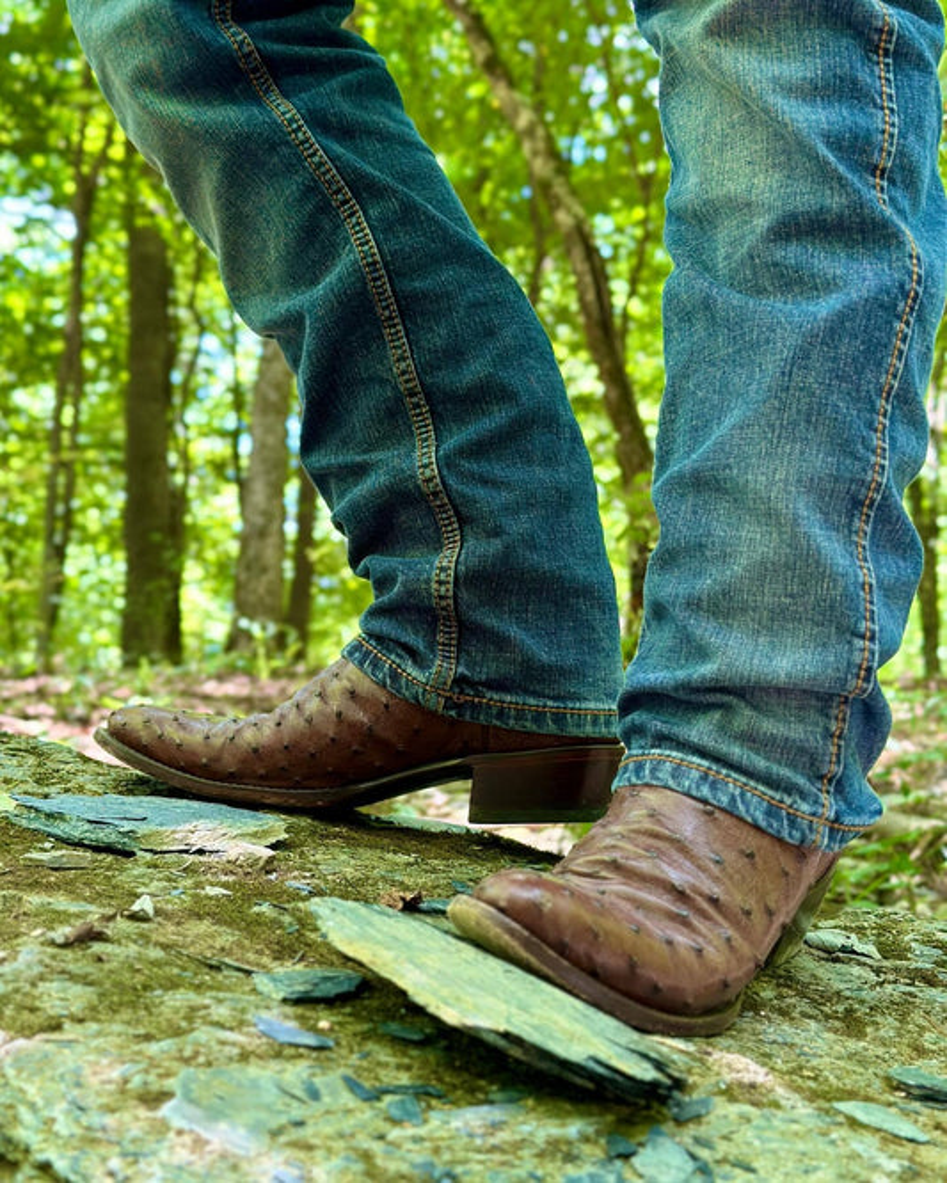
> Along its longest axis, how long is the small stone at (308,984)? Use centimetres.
~5.0cm
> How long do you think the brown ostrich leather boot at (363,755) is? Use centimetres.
~31.5cm
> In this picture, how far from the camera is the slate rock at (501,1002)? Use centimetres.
~73.2cm
